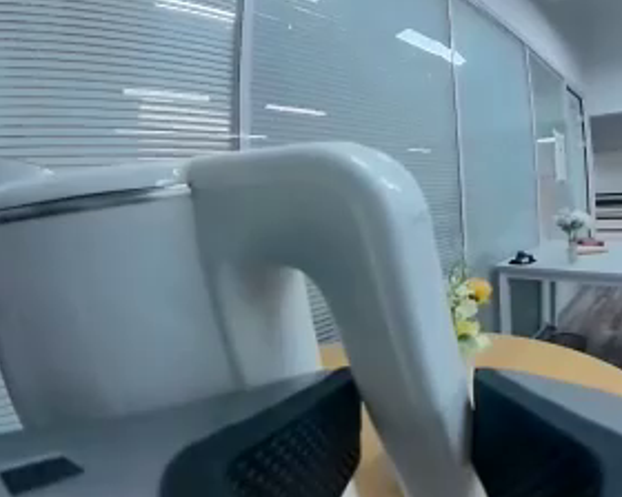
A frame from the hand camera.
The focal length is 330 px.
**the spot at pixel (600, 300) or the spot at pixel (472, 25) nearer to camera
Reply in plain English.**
Measured from the camera, the closer of the spot at pixel (600, 300) and the spot at pixel (472, 25) is the spot at pixel (472, 25).

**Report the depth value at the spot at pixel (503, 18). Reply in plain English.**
The depth of the spot at pixel (503, 18) is 1.62 meters.

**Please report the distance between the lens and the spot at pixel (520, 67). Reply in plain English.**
The spot at pixel (520, 67) lies at roughly 1.77 meters from the camera.

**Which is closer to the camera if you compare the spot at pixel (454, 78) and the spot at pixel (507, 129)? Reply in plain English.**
Out of the spot at pixel (454, 78) and the spot at pixel (507, 129), closest to the camera is the spot at pixel (454, 78).

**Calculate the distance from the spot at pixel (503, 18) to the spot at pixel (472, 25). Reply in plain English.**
The straight-line distance between the spot at pixel (503, 18) and the spot at pixel (472, 25) is 0.48 meters.

